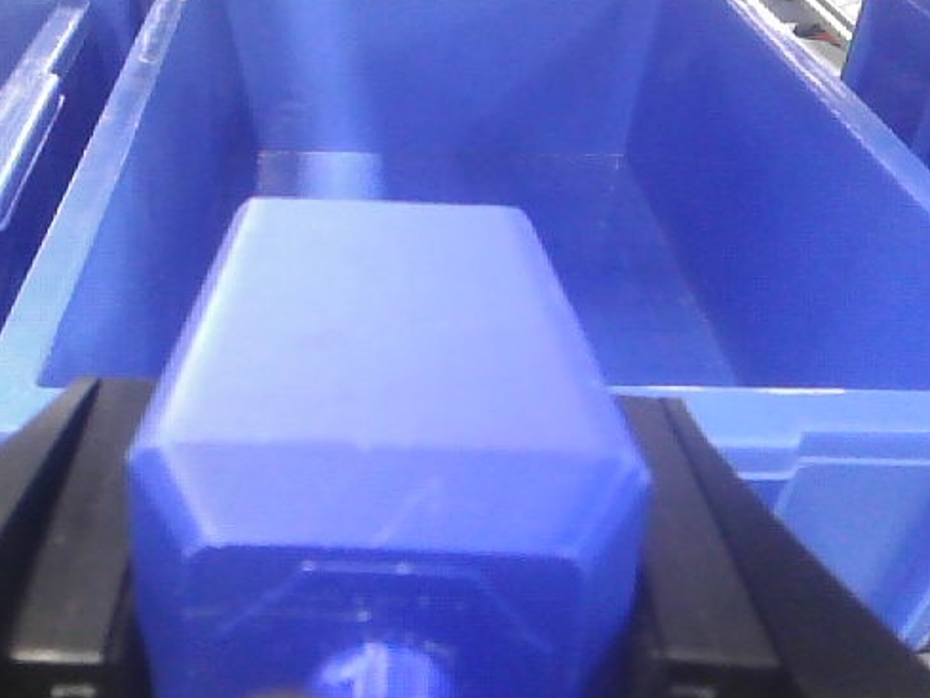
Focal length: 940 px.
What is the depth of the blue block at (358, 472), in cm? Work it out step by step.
Physical size ≈ 4.0 cm
Endpoints: (130, 472), (647, 472)
Size in the image = 647 − 130 = 517 px
Distance = focal length × physical size ÷ size in the image = 940 × 4.0 ÷ 517 = 7.3 cm
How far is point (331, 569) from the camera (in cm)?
6.7
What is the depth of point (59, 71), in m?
0.496
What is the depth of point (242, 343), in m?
0.088
